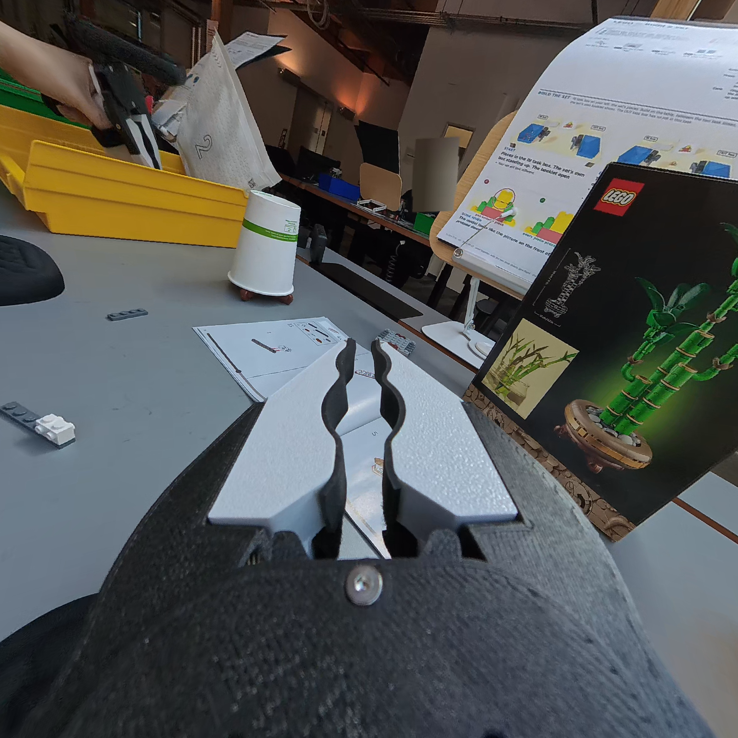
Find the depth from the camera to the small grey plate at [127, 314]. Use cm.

I'd say 29.9 centimetres.

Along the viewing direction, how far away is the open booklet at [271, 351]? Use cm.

Around 33.4 centimetres.

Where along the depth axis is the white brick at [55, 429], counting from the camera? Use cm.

Around 17.5 centimetres.

